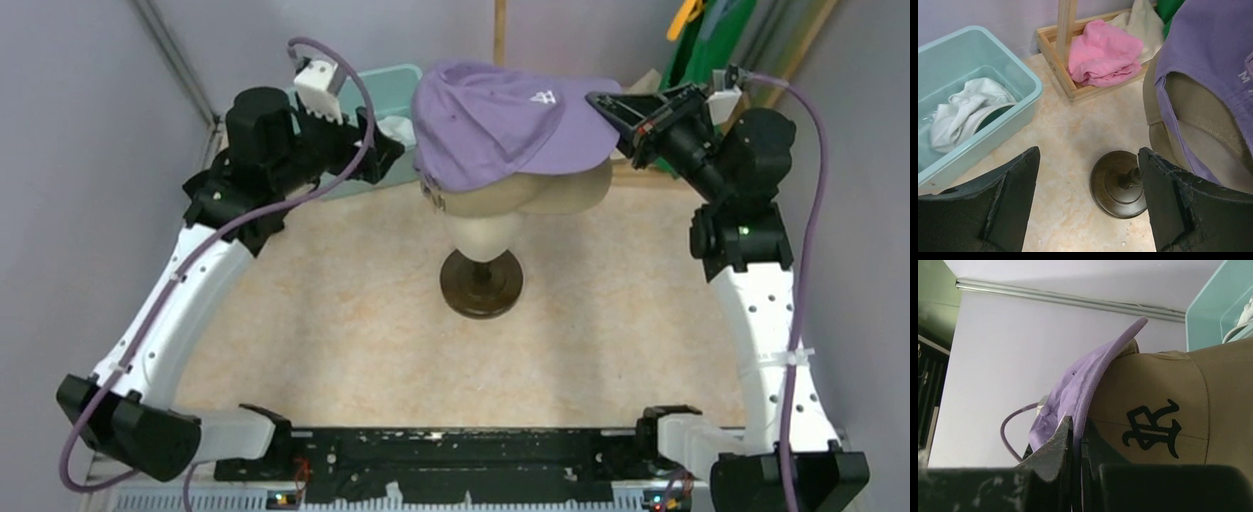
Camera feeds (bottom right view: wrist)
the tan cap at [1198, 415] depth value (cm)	19.0
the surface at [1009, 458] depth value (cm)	88.3
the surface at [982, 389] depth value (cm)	90.3
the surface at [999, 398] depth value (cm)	90.3
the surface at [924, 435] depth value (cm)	265.0
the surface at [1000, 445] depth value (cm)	88.6
